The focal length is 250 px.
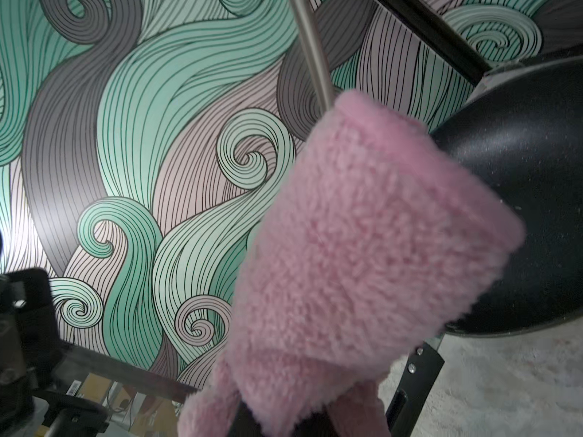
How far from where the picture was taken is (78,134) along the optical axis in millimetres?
482

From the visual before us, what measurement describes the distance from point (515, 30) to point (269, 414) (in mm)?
627

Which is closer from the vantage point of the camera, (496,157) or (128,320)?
(496,157)

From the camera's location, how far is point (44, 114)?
46.4 centimetres

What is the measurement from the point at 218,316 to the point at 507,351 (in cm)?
57.8

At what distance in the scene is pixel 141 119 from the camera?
489 mm

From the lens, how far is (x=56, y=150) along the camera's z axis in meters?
0.486

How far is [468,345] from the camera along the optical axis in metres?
0.314

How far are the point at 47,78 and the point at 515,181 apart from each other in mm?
809

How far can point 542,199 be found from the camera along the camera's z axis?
12.35 inches

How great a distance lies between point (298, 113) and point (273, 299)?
0.520 m

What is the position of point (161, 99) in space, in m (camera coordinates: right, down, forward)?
(-0.266, -0.227, 0.484)

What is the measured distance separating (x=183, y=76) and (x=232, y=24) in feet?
0.435

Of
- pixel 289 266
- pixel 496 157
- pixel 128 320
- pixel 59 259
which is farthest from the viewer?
pixel 128 320

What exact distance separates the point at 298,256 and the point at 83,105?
2.057ft

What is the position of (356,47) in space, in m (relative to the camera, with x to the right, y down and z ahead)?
(0.128, -0.319, 0.498)

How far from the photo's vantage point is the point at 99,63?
451mm

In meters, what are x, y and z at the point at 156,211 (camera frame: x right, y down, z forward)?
(-0.313, -0.014, 0.549)

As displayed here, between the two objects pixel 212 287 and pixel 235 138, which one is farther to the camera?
pixel 212 287

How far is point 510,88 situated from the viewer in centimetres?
33.5

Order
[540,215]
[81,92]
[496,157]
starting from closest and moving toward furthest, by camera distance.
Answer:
[540,215]
[496,157]
[81,92]

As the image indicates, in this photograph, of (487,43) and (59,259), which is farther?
(59,259)

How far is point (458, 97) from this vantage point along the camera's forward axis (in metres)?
0.562
